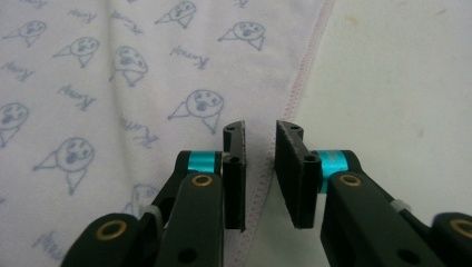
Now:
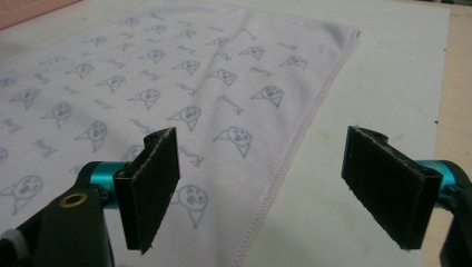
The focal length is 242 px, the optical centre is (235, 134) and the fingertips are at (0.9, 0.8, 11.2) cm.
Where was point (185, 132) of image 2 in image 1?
[178, 32]
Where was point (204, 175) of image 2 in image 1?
[214, 76]
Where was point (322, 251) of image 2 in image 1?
[370, 140]
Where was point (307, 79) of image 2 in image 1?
out of view
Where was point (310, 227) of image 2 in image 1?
[351, 117]
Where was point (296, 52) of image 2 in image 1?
out of view
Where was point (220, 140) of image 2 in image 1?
[228, 40]
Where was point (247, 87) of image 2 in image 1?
out of view
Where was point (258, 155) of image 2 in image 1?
[277, 45]
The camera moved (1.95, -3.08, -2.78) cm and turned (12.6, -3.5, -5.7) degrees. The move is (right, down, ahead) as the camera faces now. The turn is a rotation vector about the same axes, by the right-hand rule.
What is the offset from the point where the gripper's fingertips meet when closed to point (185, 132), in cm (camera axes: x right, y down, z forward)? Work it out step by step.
Match in image 1: (178, 32)
Lens distortion: small
With the camera's turn undone = (178, 32) rotated by (-12.6, 3.5, 5.7) degrees = (204, 87)
Parallax in y = 87 − 132 = -45 px
Pixels from centre = 87 − 134 = -47 px
Depth = (focal length × move down − pixels from centre × move ahead) / parallax = (242 × (-3.08) − (-47) × (-2.78)) / (-45) = (-745.36 − 130.66) / (-45) = -876.02 / (-45) = 19.5 cm
Right of the camera = (x − centre x) × depth / focal length = (185 − 235) × 19.5 / 242 = -4.0 cm
Down from the camera = (y − centre y) × depth / focal length = (132 − 134) × 19.5 / 242 = -0.2 cm
Offset = (right, down, depth) − fingertips = (-4.0, -0.2, 19.5) − (0.9, 0.8, 11.2) = (-4.9, -1.0, 8.3) cm
Between the fingers? no
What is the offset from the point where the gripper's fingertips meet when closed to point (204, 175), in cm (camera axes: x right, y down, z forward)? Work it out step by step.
Match in image 1: (214, 76)
Lens distortion: small
With the camera's turn undone = (214, 76) rotated by (-12.6, 3.5, 5.7) degrees = (232, 129)
Parallax in y = 129 − 175 = -46 px
Pixels from centre = 129 − 134 = -5 px
Depth = (focal length × move down − pixels from centre × move ahead) / parallax = (242 × (-3.08) − (-5) × (-2.78)) / (-46) = (-745.36 − 13.9) / (-46) = -759.26 / (-46) = 16.5 cm
Right of the camera = (x − centre x) × depth / focal length = (204 − 235) × 16.5 / 242 = -2.1 cm
Down from the camera = (y − centre y) × depth / focal length = (175 − 134) × 16.5 / 242 = 2.8 cm
Offset = (right, down, depth) − fingertips = (-2.1, 2.8, 16.5) − (0.9, 0.8, 11.2) = (-3.0, 2.0, 5.3) cm
Between the fingers? no
